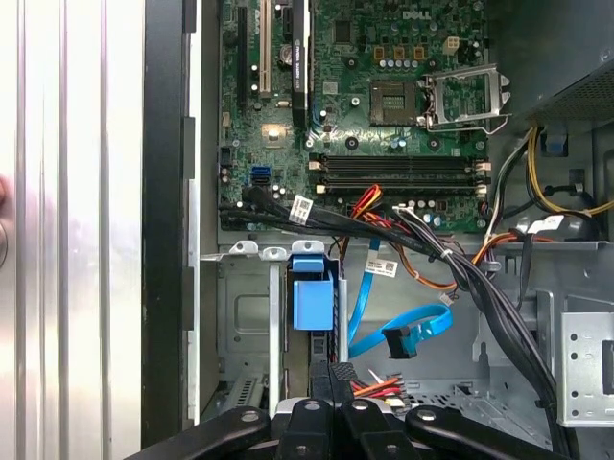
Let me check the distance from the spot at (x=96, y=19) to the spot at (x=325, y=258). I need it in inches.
Approximately 13.6 inches.
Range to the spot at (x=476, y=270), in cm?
The depth is 28.0 centimetres.
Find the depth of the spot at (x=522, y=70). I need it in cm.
Approximately 30.5 centimetres.
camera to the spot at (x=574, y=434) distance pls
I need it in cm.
Around 21.8 centimetres.
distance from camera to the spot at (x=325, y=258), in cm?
Looks like 20.8 centimetres.
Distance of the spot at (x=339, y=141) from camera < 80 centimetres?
yep
